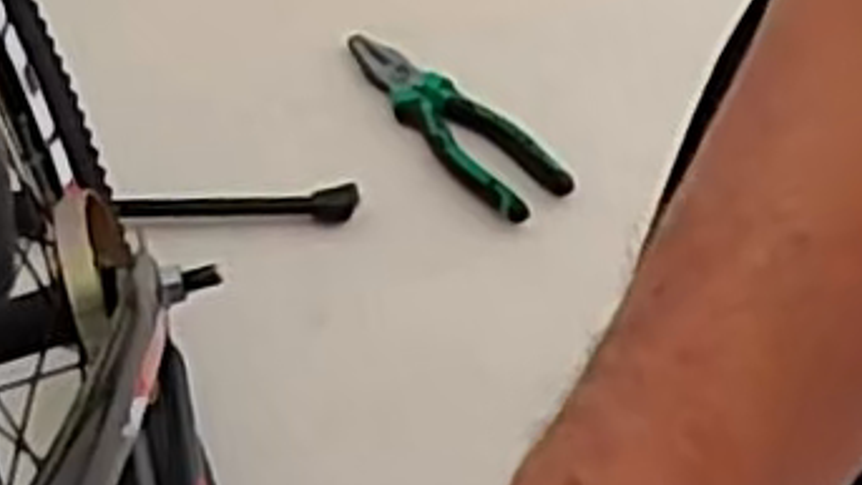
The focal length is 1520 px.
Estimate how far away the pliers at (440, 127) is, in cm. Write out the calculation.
Edge pixels: (369, 37), (553, 197)
Physical size parallel to the image plane ≈ 16.3 cm
Size in the image = √((553 − 369)² + (197 − 37)²) = 244 px
Depth = focal length × physical size / size in the image = 1520 × 16.3 / 244 = 101.5 cm
